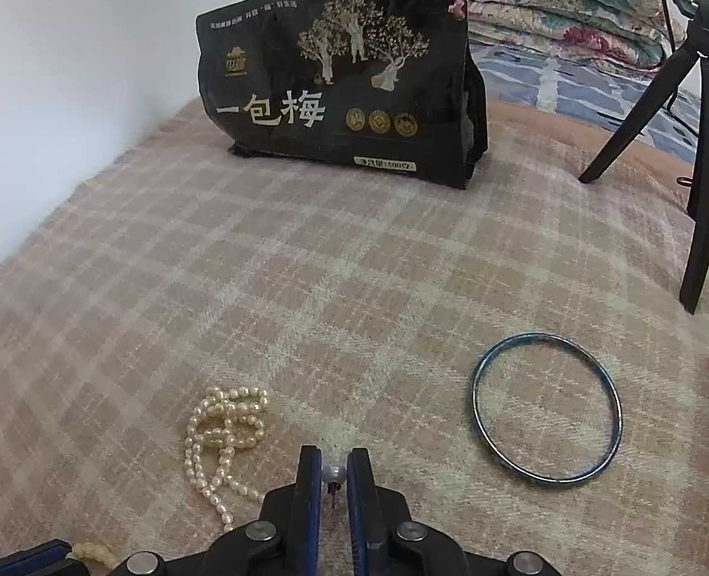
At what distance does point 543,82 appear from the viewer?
1.707 feet

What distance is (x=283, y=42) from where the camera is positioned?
24.2 centimetres

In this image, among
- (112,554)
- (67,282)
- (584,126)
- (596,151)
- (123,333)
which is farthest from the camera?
(584,126)

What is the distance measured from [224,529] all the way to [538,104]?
1.808 ft

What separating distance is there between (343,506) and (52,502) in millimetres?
147

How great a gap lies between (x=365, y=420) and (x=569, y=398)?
8.7 cm

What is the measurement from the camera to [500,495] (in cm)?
11.2

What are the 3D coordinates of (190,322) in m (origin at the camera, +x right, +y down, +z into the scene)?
(-0.087, 0.016, 0.188)

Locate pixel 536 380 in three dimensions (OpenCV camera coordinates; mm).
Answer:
(77, 36, 143)

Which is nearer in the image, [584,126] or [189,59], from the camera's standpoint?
[584,126]

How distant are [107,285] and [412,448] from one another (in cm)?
22.1

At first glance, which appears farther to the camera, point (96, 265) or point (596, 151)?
point (596, 151)

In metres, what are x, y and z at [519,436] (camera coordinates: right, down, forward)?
(0.064, 0.053, 0.127)

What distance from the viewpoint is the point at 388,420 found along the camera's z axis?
139mm

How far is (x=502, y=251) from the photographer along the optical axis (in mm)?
200

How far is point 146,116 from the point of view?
0.438m

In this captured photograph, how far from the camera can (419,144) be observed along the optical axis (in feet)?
0.788

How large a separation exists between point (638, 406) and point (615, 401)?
0.013 meters

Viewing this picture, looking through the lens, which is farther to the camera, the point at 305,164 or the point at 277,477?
the point at 305,164

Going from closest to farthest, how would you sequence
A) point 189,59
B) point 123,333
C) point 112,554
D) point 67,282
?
point 112,554
point 123,333
point 67,282
point 189,59

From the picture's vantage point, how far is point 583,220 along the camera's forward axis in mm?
218

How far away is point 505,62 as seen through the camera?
619mm

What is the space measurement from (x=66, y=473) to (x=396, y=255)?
0.207m
